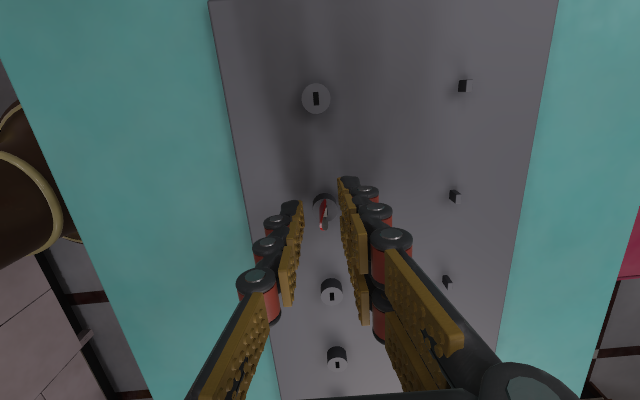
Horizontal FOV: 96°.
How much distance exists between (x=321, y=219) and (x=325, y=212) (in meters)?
0.02

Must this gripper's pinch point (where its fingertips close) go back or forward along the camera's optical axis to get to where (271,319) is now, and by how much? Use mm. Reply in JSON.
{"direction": "back", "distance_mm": 61}

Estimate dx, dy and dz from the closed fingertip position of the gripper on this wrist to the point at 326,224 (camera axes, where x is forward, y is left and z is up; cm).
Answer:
(3.0, -0.3, -0.3)

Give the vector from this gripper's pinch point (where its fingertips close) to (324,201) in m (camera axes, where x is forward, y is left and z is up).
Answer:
(0.029, -0.002, 0.013)

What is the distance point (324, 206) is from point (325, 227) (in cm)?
1.4

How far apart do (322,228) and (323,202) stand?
22 millimetres

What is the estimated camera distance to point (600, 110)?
0.20 meters

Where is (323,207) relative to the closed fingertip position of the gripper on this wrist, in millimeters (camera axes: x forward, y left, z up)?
(21, -1, 9)

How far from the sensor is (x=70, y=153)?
207 mm

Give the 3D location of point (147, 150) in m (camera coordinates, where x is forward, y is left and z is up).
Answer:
(0.207, 0.124, 0.036)

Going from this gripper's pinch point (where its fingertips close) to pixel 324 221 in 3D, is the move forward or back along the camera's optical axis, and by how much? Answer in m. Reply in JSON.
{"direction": "forward", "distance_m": 0.032}

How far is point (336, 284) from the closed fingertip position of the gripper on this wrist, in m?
0.08

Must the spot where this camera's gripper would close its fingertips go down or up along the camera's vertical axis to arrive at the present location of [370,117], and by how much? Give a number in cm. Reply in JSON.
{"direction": "up", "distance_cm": 7.0}

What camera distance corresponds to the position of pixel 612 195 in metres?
0.23

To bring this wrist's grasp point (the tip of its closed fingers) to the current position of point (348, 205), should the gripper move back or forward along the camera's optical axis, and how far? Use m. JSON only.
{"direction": "back", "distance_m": 0.035}

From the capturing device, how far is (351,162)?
204 millimetres

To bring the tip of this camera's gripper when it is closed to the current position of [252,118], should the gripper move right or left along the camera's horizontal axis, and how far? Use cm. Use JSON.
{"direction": "left", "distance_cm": 4.6}

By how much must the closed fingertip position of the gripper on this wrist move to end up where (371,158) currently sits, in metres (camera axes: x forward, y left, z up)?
(0.035, -0.035, 0.044)

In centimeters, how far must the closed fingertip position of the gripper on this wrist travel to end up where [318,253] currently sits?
6.8

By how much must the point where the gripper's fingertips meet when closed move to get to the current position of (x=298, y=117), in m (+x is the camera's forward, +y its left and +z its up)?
(0.025, 0.016, 0.070)
